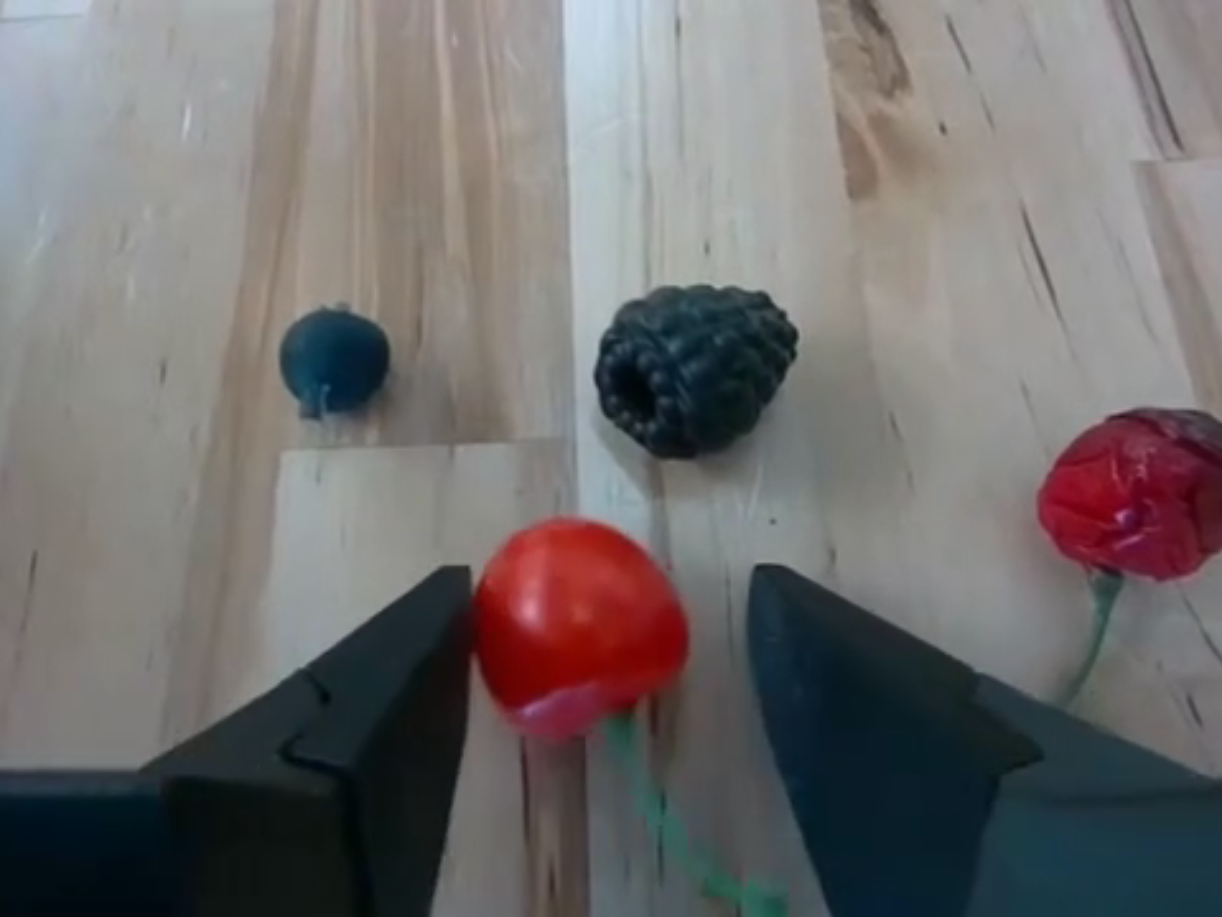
the red cherry, width
1.0 inches.
Checking: how far is the red cherry from my camera right now?
1) 3.7 inches
2) 1.3 inches
3) 2.2 inches
1
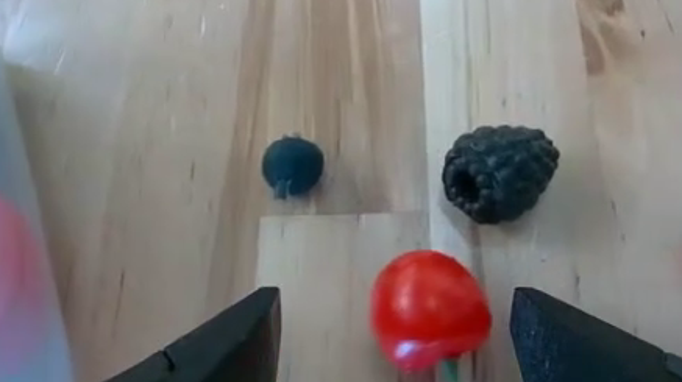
the tiny dark blueberry, width
1) 0.6 inches
2) 1.1 inches
1
Checking: how far is the blackberry from my camera right now?
1) 8.1 inches
2) 29.0 inches
3) 15.3 inches
4) 4.3 inches
4
